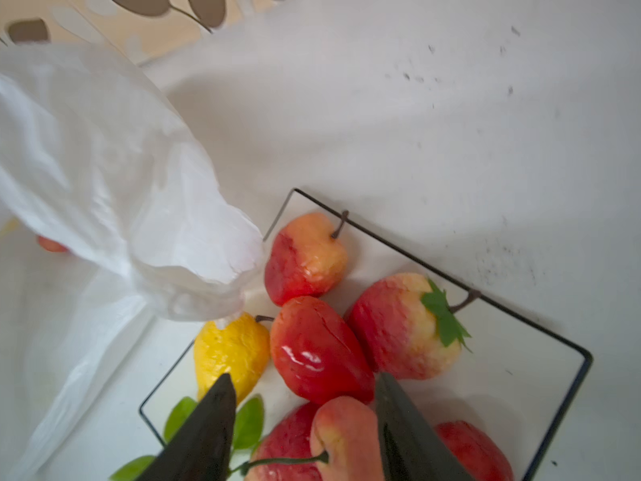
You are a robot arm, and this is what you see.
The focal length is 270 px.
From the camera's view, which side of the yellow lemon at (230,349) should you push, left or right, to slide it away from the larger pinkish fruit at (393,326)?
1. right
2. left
1
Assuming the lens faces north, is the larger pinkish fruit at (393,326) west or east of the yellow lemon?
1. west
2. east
2
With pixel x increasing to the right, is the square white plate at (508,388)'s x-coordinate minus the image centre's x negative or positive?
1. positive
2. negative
1
